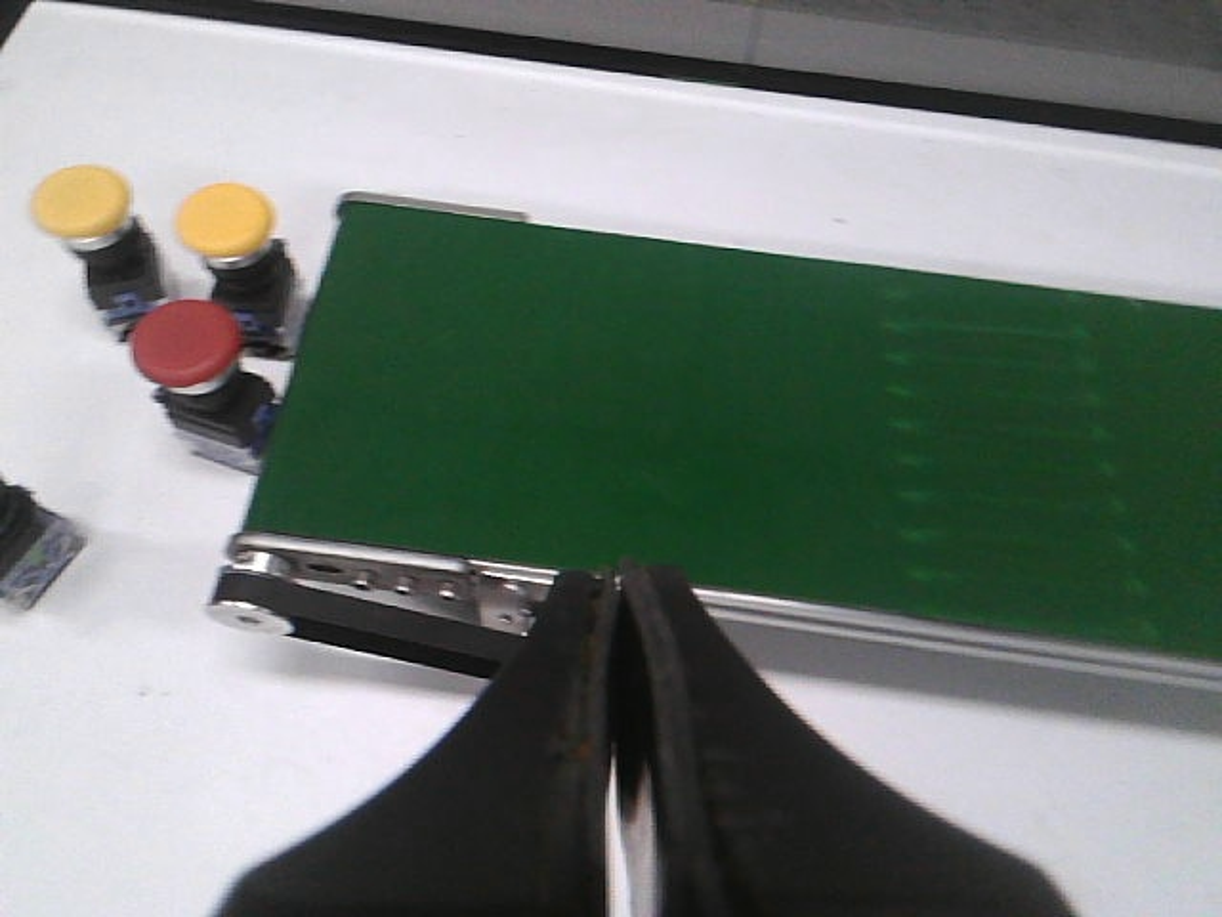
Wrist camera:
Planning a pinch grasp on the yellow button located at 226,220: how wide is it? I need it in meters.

I'd estimate 0.036 m.

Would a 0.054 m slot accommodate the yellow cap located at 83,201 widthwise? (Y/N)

Y

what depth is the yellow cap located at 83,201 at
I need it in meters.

Roughly 0.369 m from the viewpoint.

